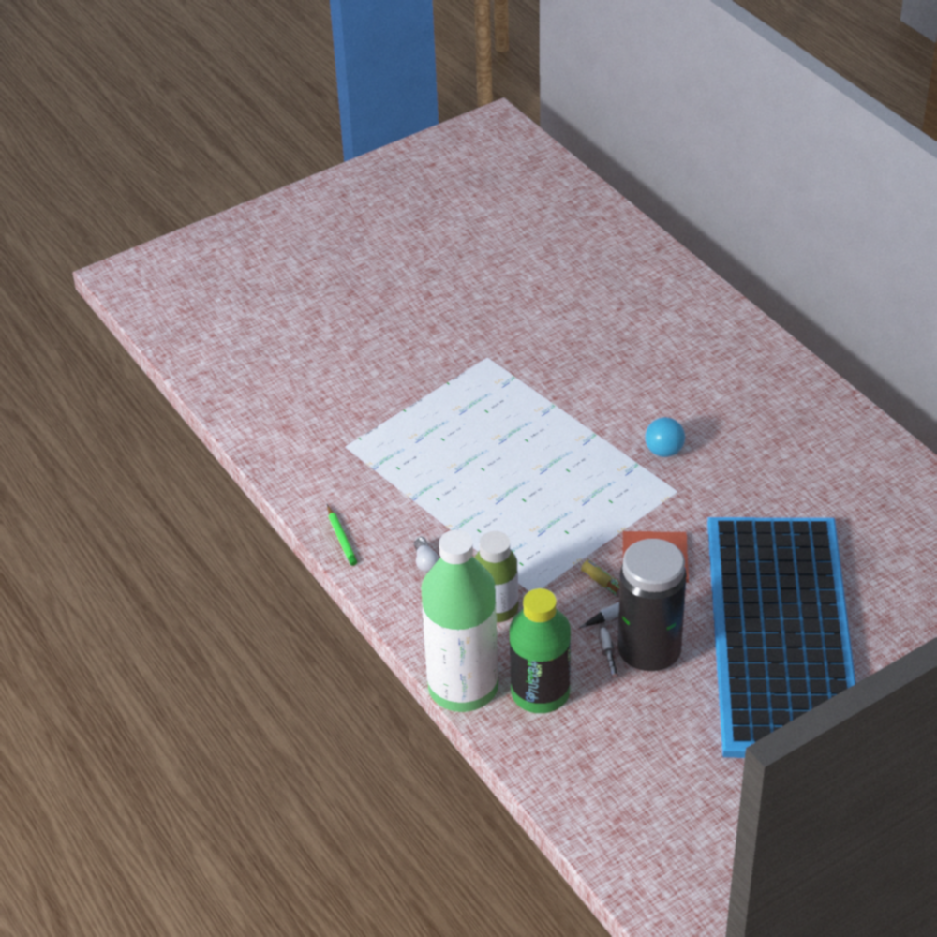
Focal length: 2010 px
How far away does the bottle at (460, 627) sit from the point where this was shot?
Roughly 6.0 feet
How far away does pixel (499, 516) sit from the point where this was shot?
Roughly 6.9 feet
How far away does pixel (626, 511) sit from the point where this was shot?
Roughly 6.9 feet
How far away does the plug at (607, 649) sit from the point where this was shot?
Roughly 6.4 feet
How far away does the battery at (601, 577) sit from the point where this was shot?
Roughly 6.6 feet
